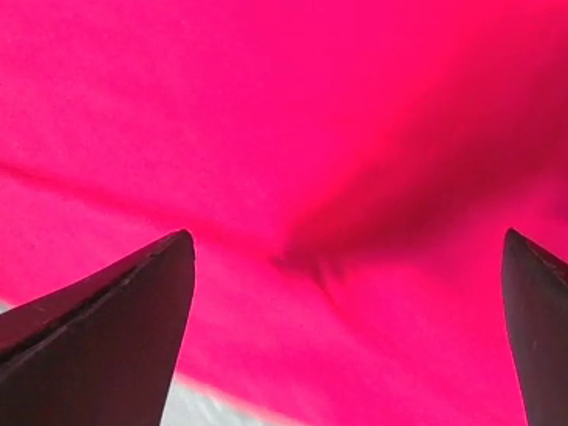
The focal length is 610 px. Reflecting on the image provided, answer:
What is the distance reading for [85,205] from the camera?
0.912 ft

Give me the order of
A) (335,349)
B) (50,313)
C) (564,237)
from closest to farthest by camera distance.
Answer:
(50,313), (564,237), (335,349)

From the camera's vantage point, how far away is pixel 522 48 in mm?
143

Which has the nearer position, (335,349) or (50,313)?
(50,313)

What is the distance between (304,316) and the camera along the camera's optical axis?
0.788ft

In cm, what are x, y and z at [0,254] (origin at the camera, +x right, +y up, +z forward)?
(-14.9, -2.1, 34.7)

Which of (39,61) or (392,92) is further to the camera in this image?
(39,61)

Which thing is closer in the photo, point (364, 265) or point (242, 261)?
point (364, 265)

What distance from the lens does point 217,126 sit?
0.691 feet

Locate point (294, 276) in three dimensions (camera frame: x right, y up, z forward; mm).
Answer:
(5, -23, 231)

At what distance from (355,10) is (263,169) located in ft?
0.224

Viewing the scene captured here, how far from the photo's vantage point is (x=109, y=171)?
25.6cm

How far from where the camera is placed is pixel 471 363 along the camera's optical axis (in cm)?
20.5

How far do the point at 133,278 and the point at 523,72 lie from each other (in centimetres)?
10.3

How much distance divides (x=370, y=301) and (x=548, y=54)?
0.109m

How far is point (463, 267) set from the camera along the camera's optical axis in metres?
0.187

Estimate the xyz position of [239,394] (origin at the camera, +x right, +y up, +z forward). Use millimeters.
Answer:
(-20, -85, 298)

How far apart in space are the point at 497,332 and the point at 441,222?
42mm

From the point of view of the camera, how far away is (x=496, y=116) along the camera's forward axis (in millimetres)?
156

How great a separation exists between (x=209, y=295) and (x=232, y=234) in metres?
0.040

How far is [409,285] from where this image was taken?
0.664 feet

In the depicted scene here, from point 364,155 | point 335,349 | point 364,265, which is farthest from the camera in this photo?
point 335,349

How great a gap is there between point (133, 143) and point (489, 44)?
0.468 ft
